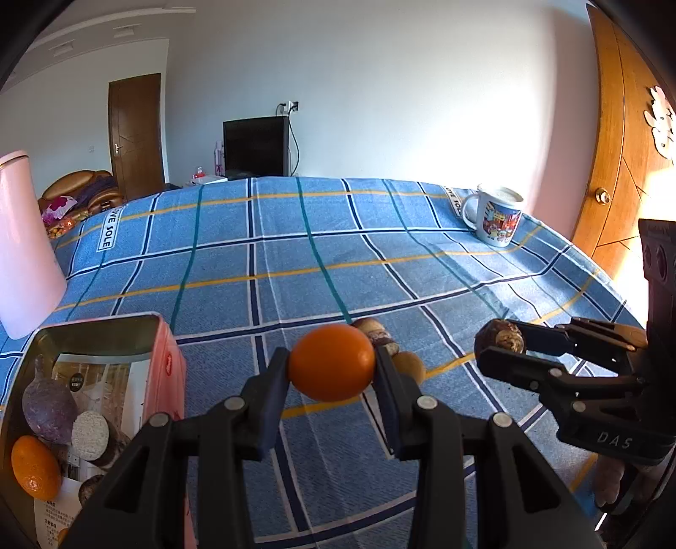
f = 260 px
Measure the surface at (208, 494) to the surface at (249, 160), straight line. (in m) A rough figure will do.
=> 1.94 metres
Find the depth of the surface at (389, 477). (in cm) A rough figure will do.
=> 11 centimetres
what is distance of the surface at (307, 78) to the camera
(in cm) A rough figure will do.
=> 121 centimetres
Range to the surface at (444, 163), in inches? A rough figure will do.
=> 40 inches
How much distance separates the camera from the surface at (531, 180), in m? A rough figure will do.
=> 0.78 metres
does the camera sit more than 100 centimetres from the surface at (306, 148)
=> yes
